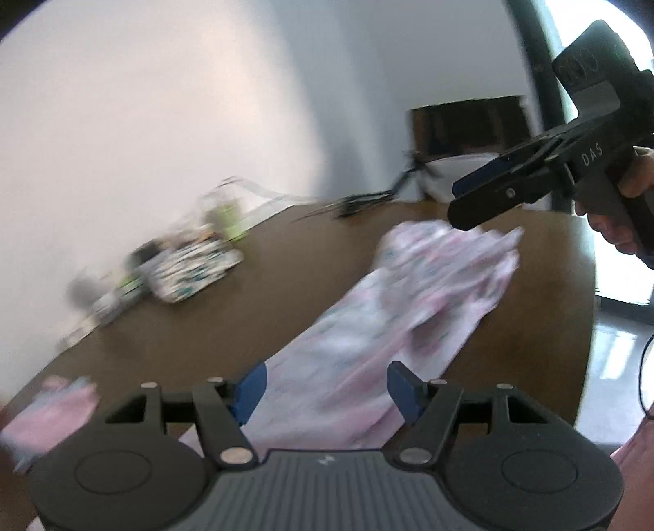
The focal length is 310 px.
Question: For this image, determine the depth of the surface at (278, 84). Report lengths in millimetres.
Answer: 761 mm

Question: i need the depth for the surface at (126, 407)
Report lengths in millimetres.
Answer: 70 mm

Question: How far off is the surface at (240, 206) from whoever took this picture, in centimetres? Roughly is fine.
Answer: 78 cm

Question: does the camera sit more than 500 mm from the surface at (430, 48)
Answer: yes

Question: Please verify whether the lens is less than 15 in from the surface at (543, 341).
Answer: yes

